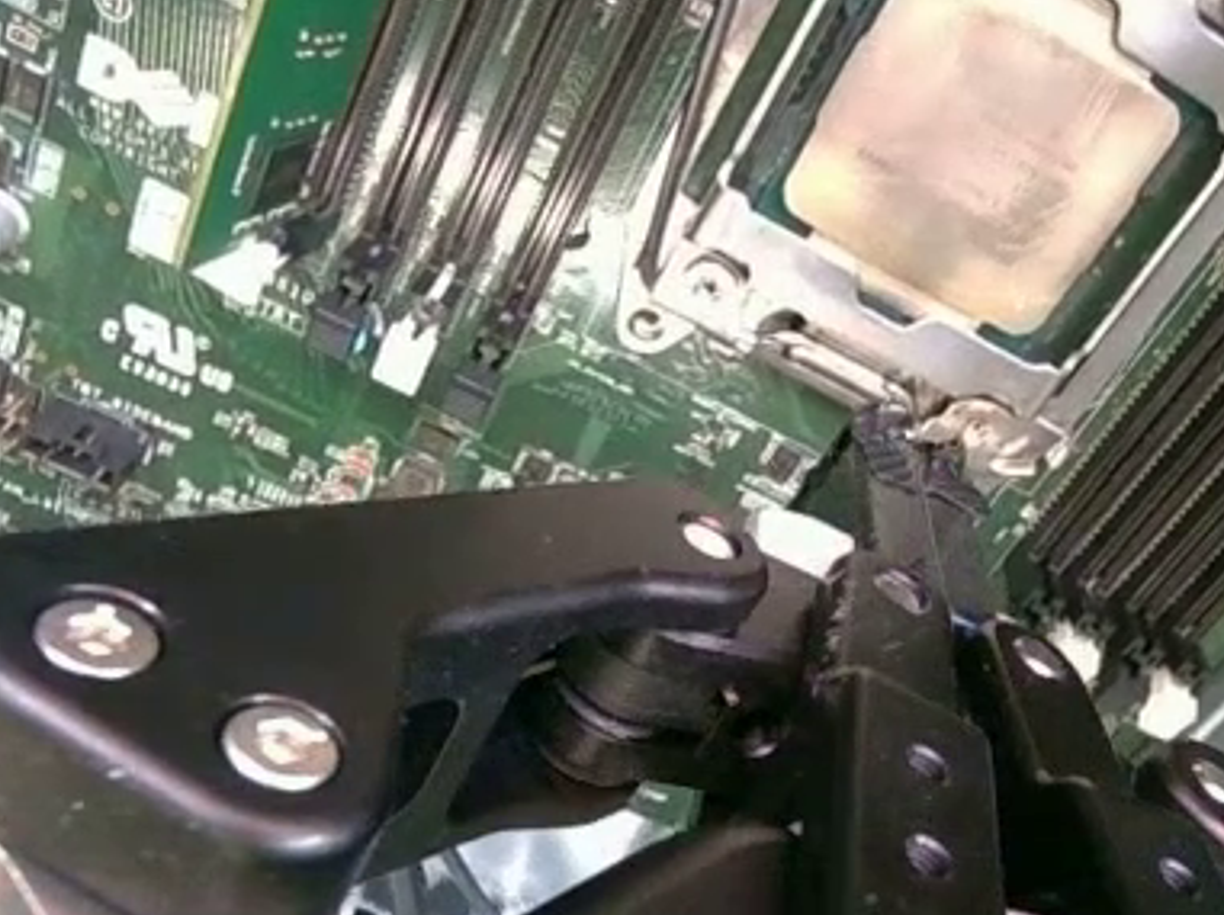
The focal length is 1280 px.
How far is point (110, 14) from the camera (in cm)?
17.0
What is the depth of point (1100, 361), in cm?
19.2
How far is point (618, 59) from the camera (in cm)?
17.0
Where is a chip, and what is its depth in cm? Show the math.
Location: (984, 149)
Opposite edges: (851, 59), (1118, 227)
Size in the image = sqrt((1118 - 851)^2 + (227 - 59)^2) = 315 px
Real size ≈ 4.3 cm
Depth = focal length * real size / size in the image = 1280 * 4.3 / 315 = 17.5 cm
